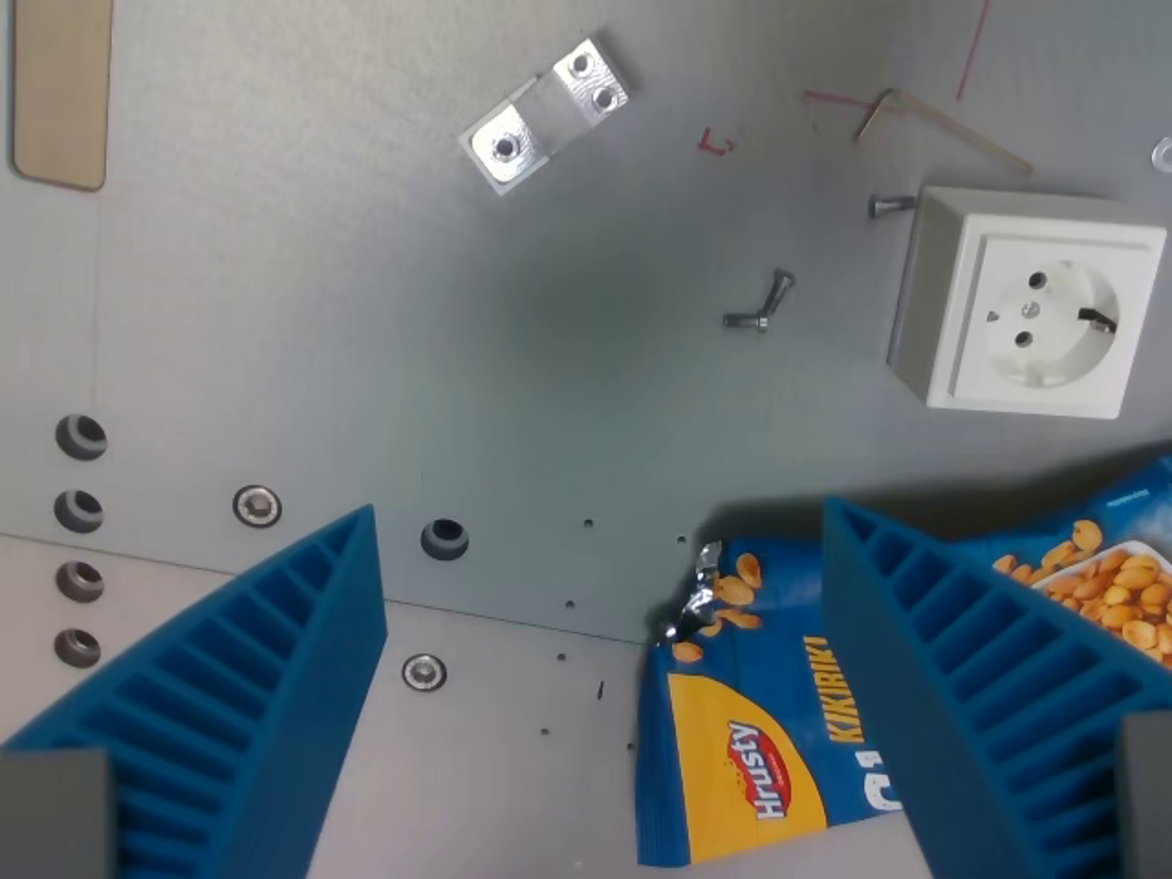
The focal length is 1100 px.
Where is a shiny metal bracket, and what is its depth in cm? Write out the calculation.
Position in the image: (546, 114)
Endpoints: (478, 168), (610, 65)
Size in pixels = sqrt((610 - 478)^2 + (168 - 65)^2) = 167 px
True size ≈ 5.3 cm
Distance = focal length * true size / size in pixels = 1100 * 5.3 / 167 = 34.9 cm
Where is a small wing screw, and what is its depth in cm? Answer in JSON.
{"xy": [777, 293], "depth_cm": 38.6}
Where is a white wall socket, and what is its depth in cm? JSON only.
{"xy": [1026, 303], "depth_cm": 35.5}
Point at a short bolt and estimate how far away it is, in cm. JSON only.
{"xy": [890, 206], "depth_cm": 37.6}
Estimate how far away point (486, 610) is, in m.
0.440
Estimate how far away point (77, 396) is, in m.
0.405
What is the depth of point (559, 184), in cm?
37.3
